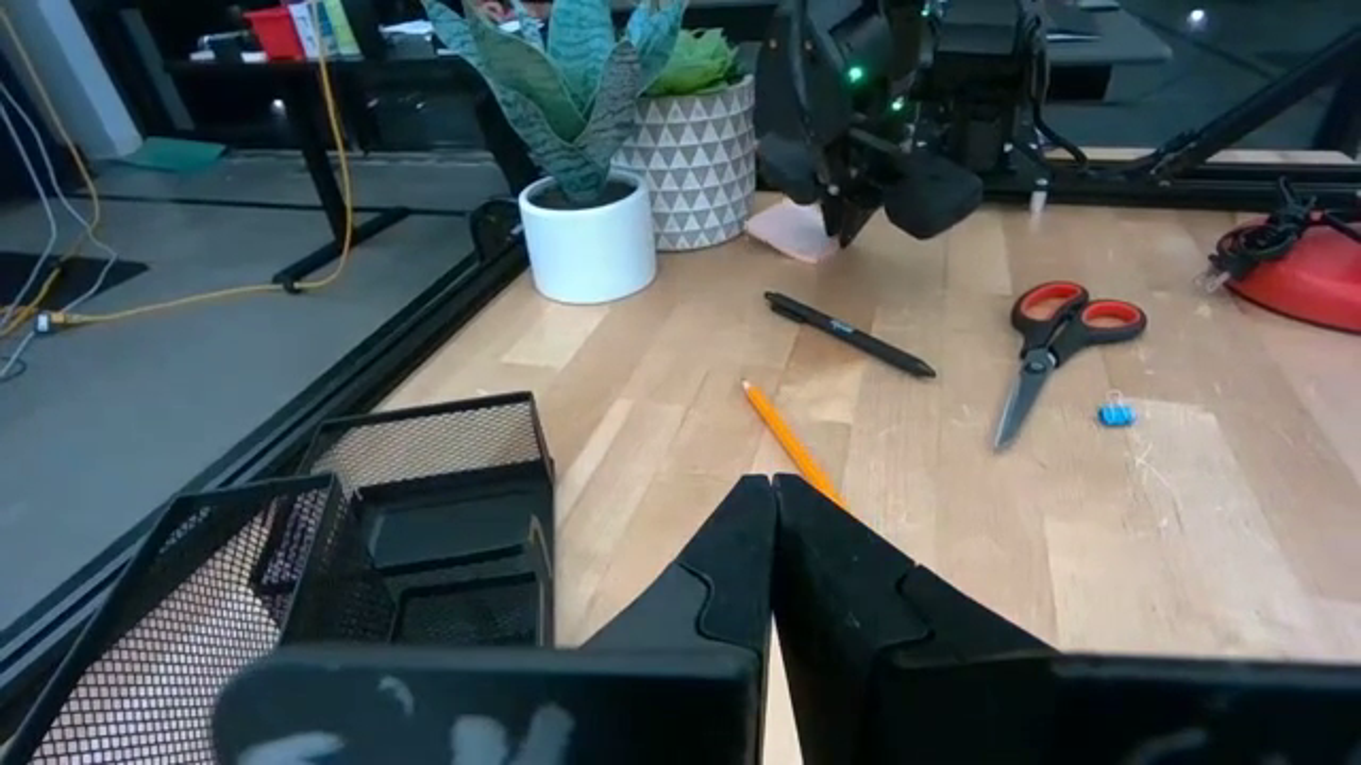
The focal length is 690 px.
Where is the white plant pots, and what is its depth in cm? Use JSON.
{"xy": [590, 234], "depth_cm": 49.9}
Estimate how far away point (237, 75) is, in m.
2.248
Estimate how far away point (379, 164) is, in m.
3.800
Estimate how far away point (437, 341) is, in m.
0.488
